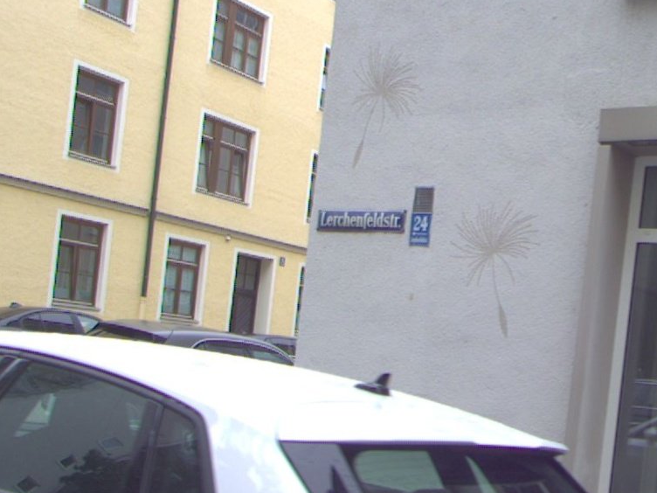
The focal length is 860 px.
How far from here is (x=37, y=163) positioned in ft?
69.4

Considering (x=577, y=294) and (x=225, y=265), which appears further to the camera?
(x=225, y=265)

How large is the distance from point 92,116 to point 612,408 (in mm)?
19121

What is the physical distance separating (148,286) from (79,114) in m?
5.53

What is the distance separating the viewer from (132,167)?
2282cm

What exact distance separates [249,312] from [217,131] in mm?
4982

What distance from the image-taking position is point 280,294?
2625 cm

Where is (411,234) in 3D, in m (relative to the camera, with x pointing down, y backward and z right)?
(-0.09, -6.74, 0.66)

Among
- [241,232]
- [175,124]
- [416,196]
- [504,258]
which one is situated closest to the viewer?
[504,258]

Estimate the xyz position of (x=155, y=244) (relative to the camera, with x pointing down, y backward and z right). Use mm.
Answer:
(33, -23265, -4224)

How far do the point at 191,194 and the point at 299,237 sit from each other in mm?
3914

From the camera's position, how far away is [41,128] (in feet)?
69.6

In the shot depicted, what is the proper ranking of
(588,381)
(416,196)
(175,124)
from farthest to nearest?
(175,124) → (416,196) → (588,381)

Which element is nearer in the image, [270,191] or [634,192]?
[634,192]

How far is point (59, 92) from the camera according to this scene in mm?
21522

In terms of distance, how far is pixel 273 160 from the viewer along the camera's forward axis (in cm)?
2603

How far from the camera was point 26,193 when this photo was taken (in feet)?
68.8

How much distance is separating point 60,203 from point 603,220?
17.7 m

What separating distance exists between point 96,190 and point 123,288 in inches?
90.4

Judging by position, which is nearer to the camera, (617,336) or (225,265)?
(617,336)

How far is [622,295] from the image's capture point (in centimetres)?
570

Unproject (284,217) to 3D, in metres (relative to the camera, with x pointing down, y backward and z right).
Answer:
(-0.77, -26.36, -1.18)

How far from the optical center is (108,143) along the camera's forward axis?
22.6 m
